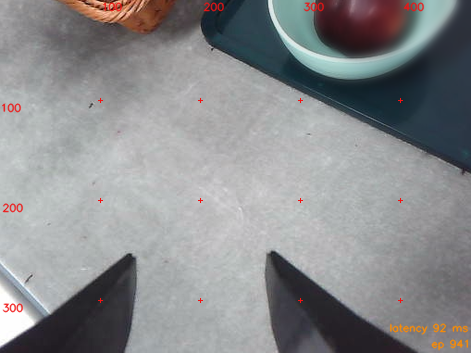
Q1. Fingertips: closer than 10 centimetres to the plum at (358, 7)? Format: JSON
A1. {"answer": false}

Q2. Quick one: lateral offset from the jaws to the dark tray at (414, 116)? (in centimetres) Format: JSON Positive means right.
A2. {"right_cm": 15.1}

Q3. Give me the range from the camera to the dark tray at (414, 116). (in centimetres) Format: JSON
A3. {"answer_cm": 29.6}

